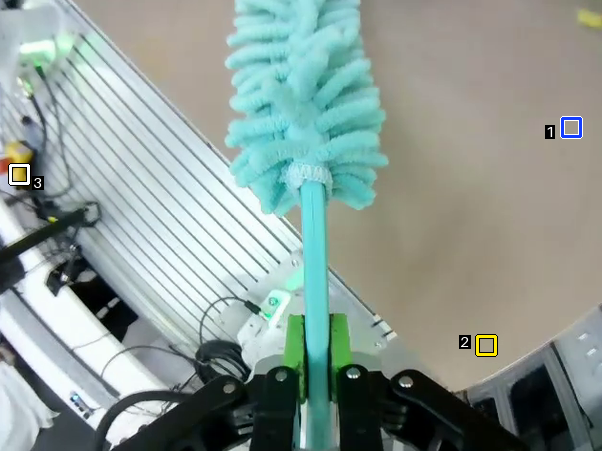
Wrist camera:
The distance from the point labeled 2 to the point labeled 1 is twenty-seven centimetres.
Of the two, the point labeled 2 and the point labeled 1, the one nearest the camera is the point labeled 1.
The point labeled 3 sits sixty-one centimetres from the camera.
